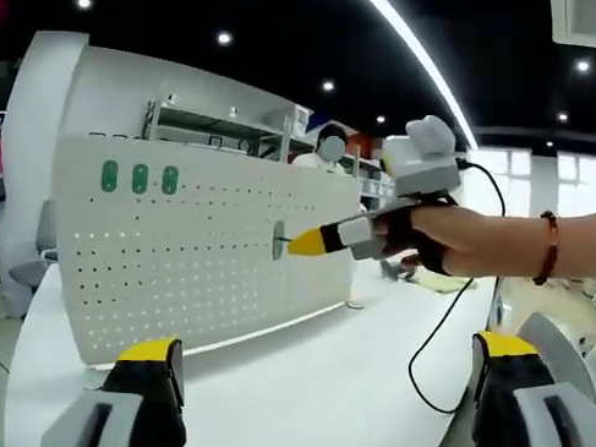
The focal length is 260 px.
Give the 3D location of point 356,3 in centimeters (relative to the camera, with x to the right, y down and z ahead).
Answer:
(50.2, -213.4, 177.9)

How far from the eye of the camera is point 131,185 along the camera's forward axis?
0.332m

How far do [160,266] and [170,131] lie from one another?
2.644 metres

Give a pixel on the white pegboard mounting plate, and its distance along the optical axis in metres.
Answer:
[195, 256], 0.421 metres

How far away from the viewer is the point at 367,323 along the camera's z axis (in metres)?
0.612

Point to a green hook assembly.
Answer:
(279, 240)

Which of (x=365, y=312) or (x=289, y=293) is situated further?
(x=365, y=312)

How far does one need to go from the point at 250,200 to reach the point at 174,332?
287mm

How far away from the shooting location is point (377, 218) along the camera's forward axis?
21.8 centimetres

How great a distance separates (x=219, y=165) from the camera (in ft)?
1.423

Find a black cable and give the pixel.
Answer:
(433, 336)

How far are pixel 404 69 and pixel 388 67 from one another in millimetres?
233

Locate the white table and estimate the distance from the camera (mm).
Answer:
[293, 397], 336 mm

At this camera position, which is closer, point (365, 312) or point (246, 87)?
point (365, 312)

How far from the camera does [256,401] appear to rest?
32.0cm

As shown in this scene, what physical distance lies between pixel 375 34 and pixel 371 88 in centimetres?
140.7

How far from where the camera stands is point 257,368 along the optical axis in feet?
1.343

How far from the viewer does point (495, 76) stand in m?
2.345

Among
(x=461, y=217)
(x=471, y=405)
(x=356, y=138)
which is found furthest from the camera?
(x=356, y=138)

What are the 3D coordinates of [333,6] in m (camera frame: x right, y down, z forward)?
(0.287, -2.143, 1.879)

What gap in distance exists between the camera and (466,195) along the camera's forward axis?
4.803 metres
